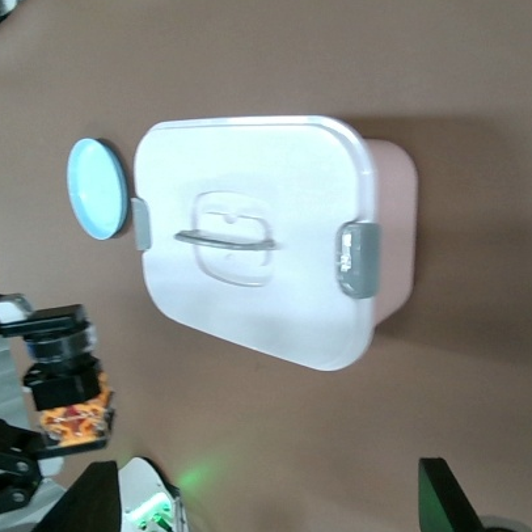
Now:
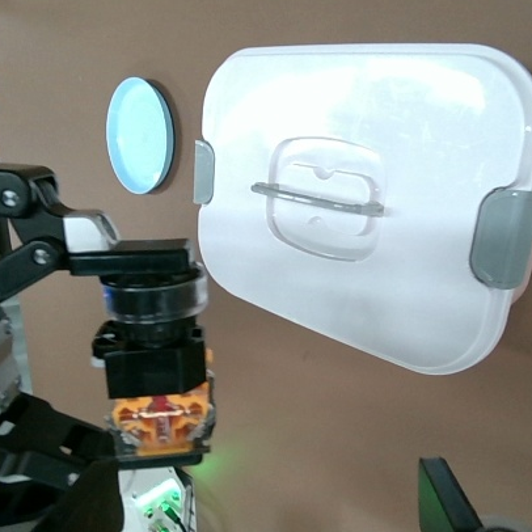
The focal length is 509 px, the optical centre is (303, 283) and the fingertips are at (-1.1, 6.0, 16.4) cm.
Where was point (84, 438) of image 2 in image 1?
[29, 441]
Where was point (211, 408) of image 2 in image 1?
[105, 411]
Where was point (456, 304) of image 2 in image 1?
[333, 313]
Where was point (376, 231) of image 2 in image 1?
[273, 261]
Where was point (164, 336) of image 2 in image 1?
[67, 368]
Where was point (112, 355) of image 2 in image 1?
[35, 384]
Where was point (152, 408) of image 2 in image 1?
[67, 414]
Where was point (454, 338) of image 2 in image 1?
[336, 340]
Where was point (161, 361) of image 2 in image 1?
[66, 384]
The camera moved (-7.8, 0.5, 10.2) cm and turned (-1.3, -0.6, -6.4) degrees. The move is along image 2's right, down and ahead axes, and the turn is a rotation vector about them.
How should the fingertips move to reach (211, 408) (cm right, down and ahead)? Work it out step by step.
In image 1: (105, 411)
Lens distortion: small
With the camera's turn undone = (105, 411) rotated by (1.3, 0.6, 6.4) degrees = (100, 376)
Disparity in x = 100 − 211 = -111 px
Pixels from centre = 100 − 303 = -203 px
Depth = (focal length × move right − pixels from centre × move ahead) ÷ disparity = (509 × (-7.8) − (-203) × 10.2) ÷ (-111) = (-3970.2 − (-2070.6)) ÷ (-111) = -1899.6 ÷ (-111) = 17.1 cm
Right of the camera = (x − centre x) × depth ÷ focal length = (211 − 303) × 17.1 ÷ 509 = -3.1 cm
Down from the camera = (y − centre y) × depth ÷ focal length = (408 − 283) × 17.1 ÷ 509 = 4.2 cm
From the fingertips = (right, down, depth) − fingertips = (-3.1, 4.2, 17.1) − (-1.1, 6.0, 16.4) = (-2.0, -1.8, 0.7) cm
Would closing now pinch that exact spot? maybe
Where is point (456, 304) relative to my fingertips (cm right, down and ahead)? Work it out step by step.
In image 1: (333, 313)
Lens distortion: small
With the camera's turn undone = (333, 313) rotated by (1.3, 0.6, 6.4) degrees = (335, 305)
Disparity in x = 335 − 456 = -121 px
Pixels from centre = 335 − 303 = 32 px
Depth = (focal length × move right − pixels from centre × move ahead) ÷ disparity = (509 × (-7.8) − 32 × 10.2) ÷ (-121) = (-3970.2 − 326.4) ÷ (-121) = -4296.6 ÷ (-121) = 35.5 cm
Right of the camera = (x − centre x) × depth ÷ focal length = (456 − 303) × 35.5 ÷ 509 = 10.7 cm
Down from the camera = (y − centre y) × depth ÷ focal length = (304 − 283) × 35.5 ÷ 509 = 1.5 cm
From the fingertips = (right, down, depth) − fingertips = (10.7, 1.5, 35.5) − (-1.1, 6.0, 16.4) = (11.8, -4.5, 19.1) cm
Would closing now pinch that exact spot? no
